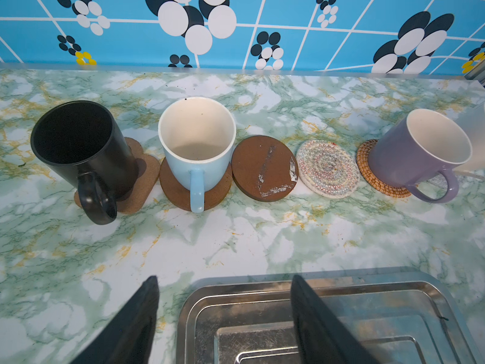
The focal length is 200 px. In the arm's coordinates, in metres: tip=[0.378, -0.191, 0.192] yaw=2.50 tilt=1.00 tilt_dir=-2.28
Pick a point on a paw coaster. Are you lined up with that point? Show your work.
Paw coaster: at (145, 176)
Spot straight below the gripper: (206, 293)
Gap right in the picture: about -0.097 m
Gap up in the picture: about 0.143 m
Picture right, in the arm's axes = (cos(yaw), sin(yaw)) = (cos(2.50), sin(2.50)) = (-0.801, 0.598)
Picture up, in the arm's axes = (-sin(yaw), cos(yaw)) = (-0.598, -0.801)
Move = gap right * picture right + gap up * picture up = -0.097 * (-0.801, 0.598) + 0.143 * (-0.598, -0.801) = (-0.008, -0.173) m
Target = tip + move = (0.378, -0.191) + (-0.008, -0.173) = (0.370, -0.364) m
Length of the move = sqrt((-0.008)^2 + (-0.173)^2) = 0.173 m
Lined up (within 0.02 m)? 0.173 >= 0.02, so no
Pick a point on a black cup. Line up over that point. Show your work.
Black cup: at (80, 148)
Spot straight below the gripper: (206, 293)
Gap right in the picture: about -0.173 m
Gap up in the picture: about 0.155 m
Picture right, in the arm's axes = (cos(yaw), sin(yaw)) = (cos(2.50), sin(2.50)) = (-0.801, 0.598)
Picture up, in the arm's axes = (-sin(yaw), cos(yaw)) = (-0.598, -0.801)
Move = gap right * picture right + gap up * picture up = -0.173 * (-0.801, 0.598) + 0.155 * (-0.598, -0.801) = (0.046, -0.228) m
Target = tip + move = (0.378, -0.191) + (0.046, -0.228) = (0.424, -0.419) m
Length of the move = sqrt(0.046^2 + (-0.228)^2) = 0.233 m
Lined up to begin with (within 0.02 m)? 0.233 >= 0.02, so no
